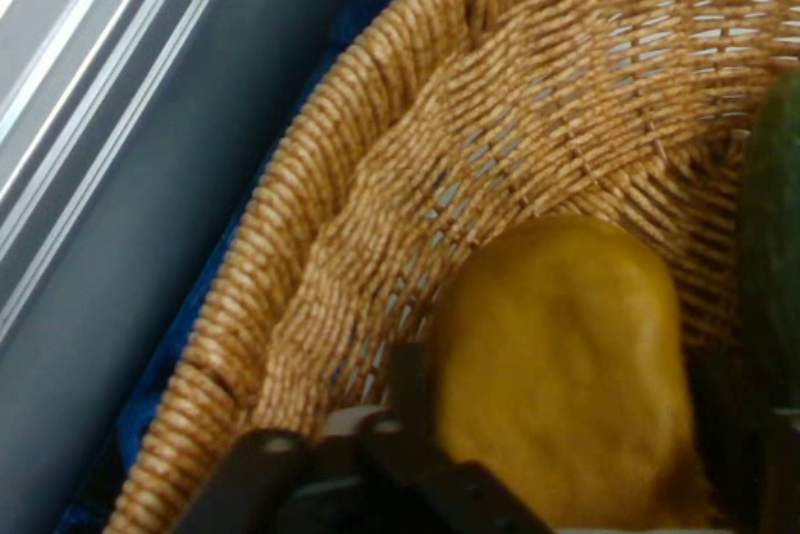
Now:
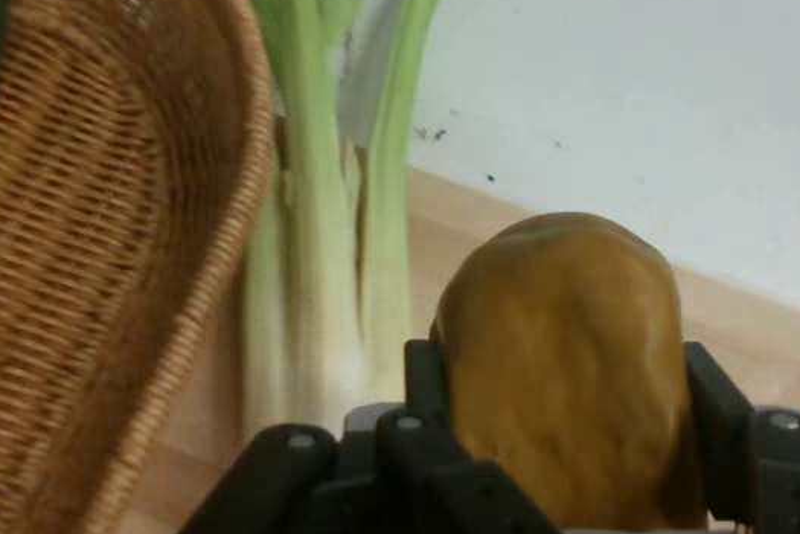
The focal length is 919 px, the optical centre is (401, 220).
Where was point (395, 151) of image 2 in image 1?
out of view
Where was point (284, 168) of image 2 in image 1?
out of view
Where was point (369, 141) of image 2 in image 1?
out of view
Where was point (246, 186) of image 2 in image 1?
out of view
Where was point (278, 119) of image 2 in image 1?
out of view
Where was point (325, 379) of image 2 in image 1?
out of view
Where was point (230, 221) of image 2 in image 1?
out of view
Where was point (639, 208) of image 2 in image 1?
out of view
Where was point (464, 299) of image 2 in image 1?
moved
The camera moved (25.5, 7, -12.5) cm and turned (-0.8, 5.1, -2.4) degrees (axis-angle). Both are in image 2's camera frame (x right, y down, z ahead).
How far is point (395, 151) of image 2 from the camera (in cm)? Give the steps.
Match in image 1: out of view, so can't triangulate
Estimated depth ≈ 37.6 cm
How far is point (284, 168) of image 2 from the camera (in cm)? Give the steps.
Match in image 1: out of view, so can't triangulate
Estimated depth ≈ 34.7 cm
